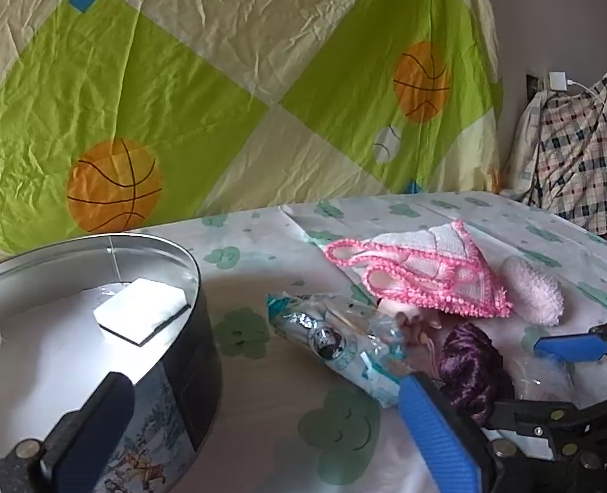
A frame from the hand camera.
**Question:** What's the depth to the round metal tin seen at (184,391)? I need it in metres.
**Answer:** 0.142 metres

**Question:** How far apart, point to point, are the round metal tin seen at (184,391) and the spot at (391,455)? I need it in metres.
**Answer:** 0.109 metres

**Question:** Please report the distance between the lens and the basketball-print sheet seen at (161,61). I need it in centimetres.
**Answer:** 40.3 centimetres

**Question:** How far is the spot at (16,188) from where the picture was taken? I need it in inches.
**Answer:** 14.8 inches

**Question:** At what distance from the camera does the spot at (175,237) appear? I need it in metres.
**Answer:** 0.470 metres

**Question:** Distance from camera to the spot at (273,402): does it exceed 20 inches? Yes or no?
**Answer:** no

